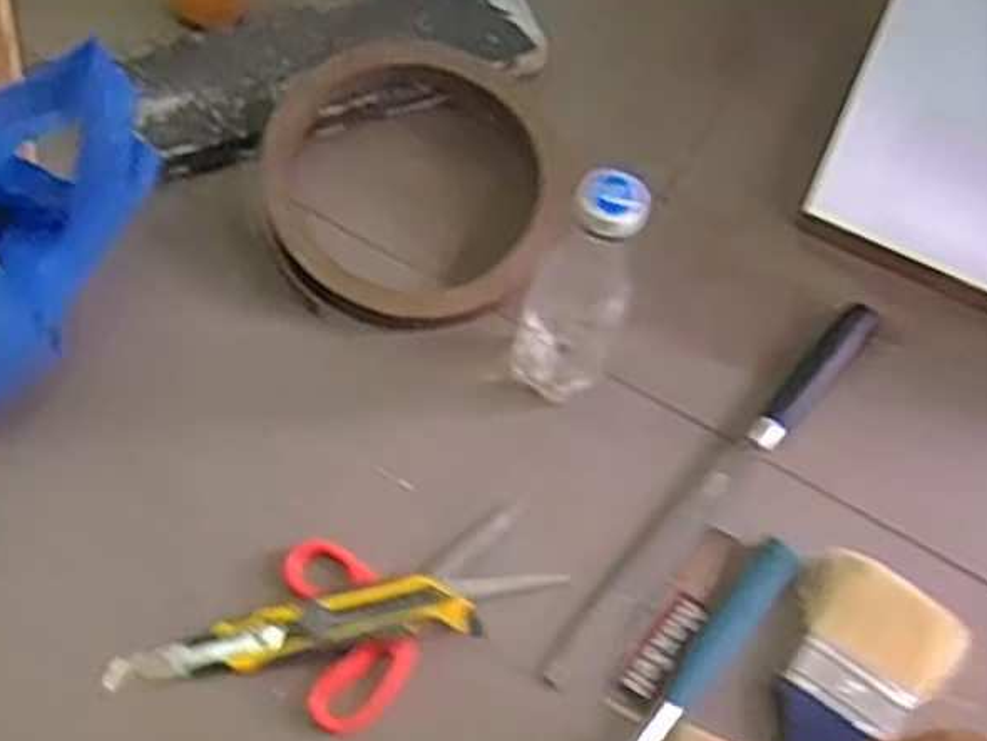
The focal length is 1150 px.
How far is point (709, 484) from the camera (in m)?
0.718
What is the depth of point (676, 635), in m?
0.711
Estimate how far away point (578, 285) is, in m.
0.648
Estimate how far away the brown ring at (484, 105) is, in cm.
78.3
